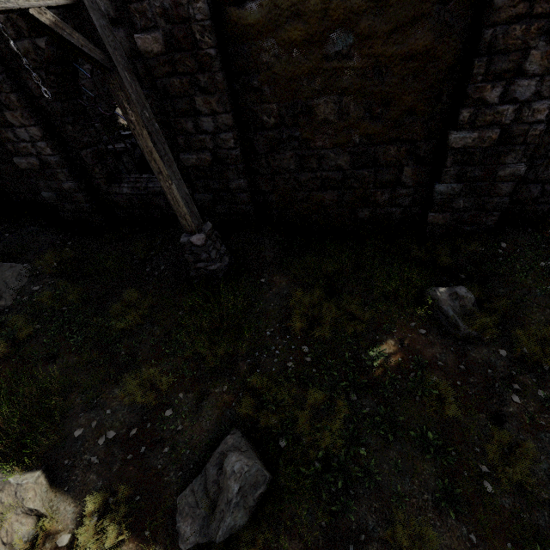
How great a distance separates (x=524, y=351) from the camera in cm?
451

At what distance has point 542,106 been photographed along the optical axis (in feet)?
14.0

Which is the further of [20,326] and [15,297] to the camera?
[15,297]

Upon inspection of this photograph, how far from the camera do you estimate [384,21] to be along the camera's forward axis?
13.7 feet

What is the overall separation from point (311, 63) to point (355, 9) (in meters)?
0.90

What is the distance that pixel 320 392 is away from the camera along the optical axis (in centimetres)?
427

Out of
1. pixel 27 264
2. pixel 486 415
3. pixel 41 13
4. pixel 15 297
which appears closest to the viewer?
pixel 41 13

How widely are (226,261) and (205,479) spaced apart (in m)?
3.80

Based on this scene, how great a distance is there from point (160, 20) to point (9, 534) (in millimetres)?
7237

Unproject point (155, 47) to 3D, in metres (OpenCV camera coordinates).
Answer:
(-2.05, -3.88, 4.70)

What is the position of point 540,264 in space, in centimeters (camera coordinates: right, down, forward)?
(500, -20, 517)

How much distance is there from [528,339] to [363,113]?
192 inches

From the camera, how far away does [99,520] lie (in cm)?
332

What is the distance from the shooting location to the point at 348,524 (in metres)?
3.43

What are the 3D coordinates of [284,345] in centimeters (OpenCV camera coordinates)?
(18, 128, 495)

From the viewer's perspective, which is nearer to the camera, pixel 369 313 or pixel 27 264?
pixel 369 313

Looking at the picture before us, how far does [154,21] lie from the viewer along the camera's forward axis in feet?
14.7

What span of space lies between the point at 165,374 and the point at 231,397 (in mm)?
1314

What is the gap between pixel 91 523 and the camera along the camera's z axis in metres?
3.17

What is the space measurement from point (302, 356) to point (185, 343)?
232cm

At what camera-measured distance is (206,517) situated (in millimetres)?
3416

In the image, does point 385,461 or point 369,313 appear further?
point 369,313

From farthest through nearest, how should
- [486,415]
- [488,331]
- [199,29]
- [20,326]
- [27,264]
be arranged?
[27,264] → [20,326] → [488,331] → [199,29] → [486,415]
